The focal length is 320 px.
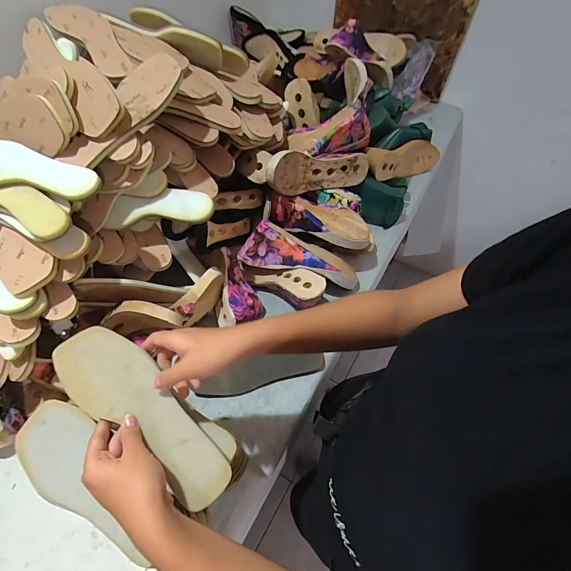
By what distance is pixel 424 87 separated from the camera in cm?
102.6

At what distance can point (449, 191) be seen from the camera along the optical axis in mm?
1234

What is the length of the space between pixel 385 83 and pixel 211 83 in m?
0.559

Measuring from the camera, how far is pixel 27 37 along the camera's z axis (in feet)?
1.649

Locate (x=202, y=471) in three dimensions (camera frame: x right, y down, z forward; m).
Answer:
(-0.085, 0.192, 0.321)

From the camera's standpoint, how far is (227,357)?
33.4 cm

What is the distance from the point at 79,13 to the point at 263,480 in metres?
0.854

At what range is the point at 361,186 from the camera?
727 mm

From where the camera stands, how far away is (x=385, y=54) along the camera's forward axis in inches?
36.66

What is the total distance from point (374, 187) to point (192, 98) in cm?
40.7

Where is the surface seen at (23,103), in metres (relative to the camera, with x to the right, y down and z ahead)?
(-0.367, -0.253, 0.453)

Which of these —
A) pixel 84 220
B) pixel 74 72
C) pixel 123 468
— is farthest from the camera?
pixel 84 220

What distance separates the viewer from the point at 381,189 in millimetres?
738

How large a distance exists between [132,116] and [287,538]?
126.1cm

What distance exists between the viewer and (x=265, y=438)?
1.722 feet

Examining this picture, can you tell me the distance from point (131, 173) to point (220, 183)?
0.559ft

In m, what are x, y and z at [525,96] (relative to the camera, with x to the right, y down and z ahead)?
(0.813, -0.638, 1.168)

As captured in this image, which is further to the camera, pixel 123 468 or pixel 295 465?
pixel 295 465

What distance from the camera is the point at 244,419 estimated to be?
1.788ft

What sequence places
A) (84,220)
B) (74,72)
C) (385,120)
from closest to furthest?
1. (74,72)
2. (84,220)
3. (385,120)

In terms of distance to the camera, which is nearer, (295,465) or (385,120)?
(385,120)

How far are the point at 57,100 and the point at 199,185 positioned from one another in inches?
8.88

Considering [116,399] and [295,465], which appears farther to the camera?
[295,465]
